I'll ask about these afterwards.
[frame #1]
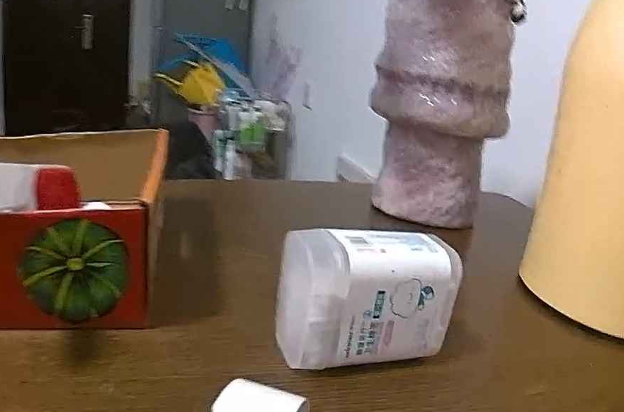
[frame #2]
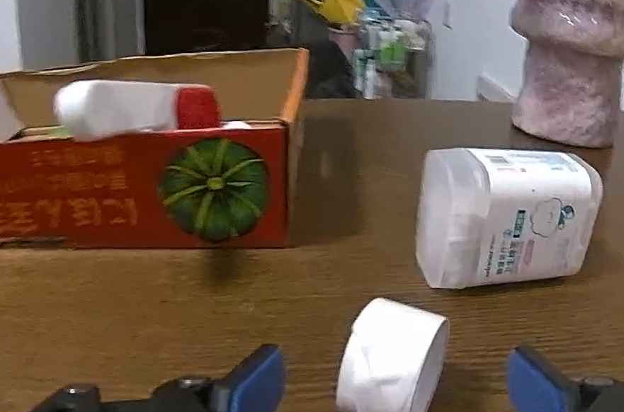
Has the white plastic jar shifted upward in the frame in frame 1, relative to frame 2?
No
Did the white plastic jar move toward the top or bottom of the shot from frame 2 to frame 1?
Bottom
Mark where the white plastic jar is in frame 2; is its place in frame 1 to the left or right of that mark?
Left
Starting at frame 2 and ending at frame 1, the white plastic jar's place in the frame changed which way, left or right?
Left
